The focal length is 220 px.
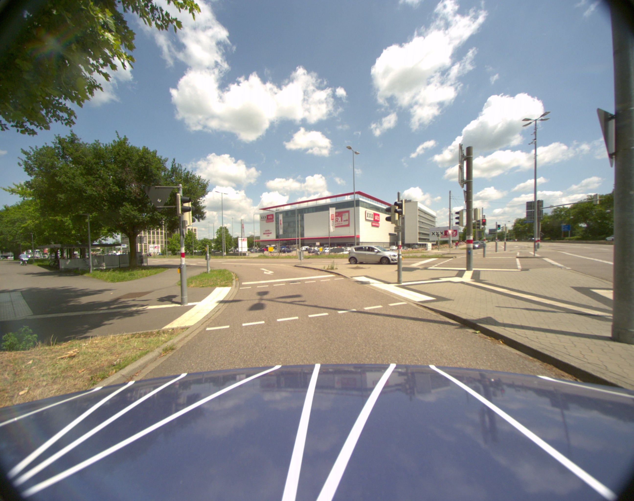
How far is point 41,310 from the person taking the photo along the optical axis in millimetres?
7147

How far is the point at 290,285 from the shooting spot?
10.2 meters

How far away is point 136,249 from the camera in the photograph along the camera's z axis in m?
20.8

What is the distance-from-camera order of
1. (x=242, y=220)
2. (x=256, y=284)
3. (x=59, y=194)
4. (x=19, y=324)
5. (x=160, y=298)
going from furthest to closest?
1. (x=242, y=220)
2. (x=59, y=194)
3. (x=256, y=284)
4. (x=160, y=298)
5. (x=19, y=324)

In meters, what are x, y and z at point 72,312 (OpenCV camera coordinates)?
(-7.47, 1.81, 6.76)

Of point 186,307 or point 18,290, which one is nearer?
point 186,307

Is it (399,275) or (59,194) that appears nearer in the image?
(399,275)

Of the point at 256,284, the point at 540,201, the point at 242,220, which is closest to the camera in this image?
the point at 256,284

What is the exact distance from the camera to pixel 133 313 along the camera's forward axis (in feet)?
21.3

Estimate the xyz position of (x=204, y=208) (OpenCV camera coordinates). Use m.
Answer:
(-10.78, -4.22, 21.13)

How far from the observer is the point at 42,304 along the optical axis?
8.02 metres

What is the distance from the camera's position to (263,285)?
1052 centimetres

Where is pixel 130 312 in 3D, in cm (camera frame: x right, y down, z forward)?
(-561, 176, 665)

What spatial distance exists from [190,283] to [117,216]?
1323cm

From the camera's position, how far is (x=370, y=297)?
7.31m

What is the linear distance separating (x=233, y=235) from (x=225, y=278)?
6760 cm

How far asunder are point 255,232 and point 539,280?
240ft

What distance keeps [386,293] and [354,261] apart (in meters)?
9.54

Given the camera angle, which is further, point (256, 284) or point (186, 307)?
point (256, 284)

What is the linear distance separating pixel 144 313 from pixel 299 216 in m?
47.5

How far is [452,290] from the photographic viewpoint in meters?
7.80

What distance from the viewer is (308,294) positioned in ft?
26.6

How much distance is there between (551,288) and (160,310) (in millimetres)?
12192
